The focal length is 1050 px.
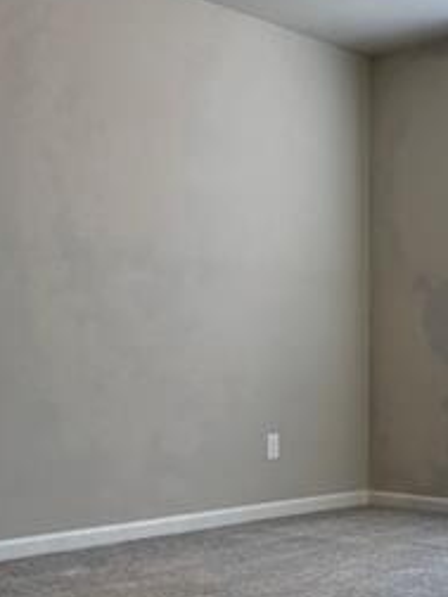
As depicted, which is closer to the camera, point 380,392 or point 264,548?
point 264,548

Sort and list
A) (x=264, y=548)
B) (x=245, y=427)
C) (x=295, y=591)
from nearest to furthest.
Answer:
(x=295, y=591) → (x=264, y=548) → (x=245, y=427)

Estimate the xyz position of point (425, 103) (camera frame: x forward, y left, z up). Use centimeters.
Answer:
(555, -106, 103)

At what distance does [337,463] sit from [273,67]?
6.80ft

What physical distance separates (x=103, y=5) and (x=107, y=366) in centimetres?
152

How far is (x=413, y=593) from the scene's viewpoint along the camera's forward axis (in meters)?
3.38

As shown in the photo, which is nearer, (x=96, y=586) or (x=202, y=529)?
(x=96, y=586)

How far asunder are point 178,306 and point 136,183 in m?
0.59

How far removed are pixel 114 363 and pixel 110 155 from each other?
890mm

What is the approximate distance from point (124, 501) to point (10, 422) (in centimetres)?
67

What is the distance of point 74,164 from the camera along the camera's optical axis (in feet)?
14.7

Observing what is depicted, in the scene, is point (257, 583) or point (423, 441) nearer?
point (257, 583)

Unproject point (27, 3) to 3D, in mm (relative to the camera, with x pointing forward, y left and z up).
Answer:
(4352, 770, 1162)

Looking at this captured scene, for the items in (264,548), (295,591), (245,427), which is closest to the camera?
(295,591)

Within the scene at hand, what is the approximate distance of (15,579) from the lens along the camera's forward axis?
12.3 ft

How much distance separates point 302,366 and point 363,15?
176 cm

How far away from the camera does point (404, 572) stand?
374 centimetres

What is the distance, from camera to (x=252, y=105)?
5223mm

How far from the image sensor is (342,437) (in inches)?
220

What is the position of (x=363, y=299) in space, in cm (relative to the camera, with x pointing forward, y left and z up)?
(575, -77, -1)

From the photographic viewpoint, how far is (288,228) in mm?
5364

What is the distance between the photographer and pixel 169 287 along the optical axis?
4.82 meters

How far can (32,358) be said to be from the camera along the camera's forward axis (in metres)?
4.30
